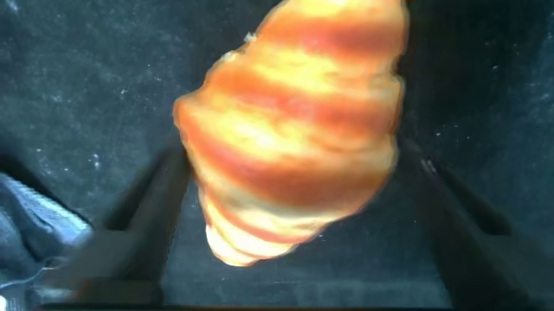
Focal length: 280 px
Input: Pick the farther one: the point at x=304, y=92 or the point at x=386, y=241.
(A) the point at x=386, y=241
(B) the point at x=304, y=92
Output: A
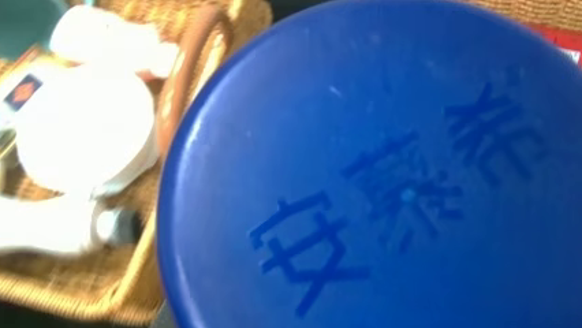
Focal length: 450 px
Input: Pick the farther one: the point at x=126, y=312 or the point at x=208, y=212.
(A) the point at x=208, y=212
(B) the point at x=126, y=312
Output: B
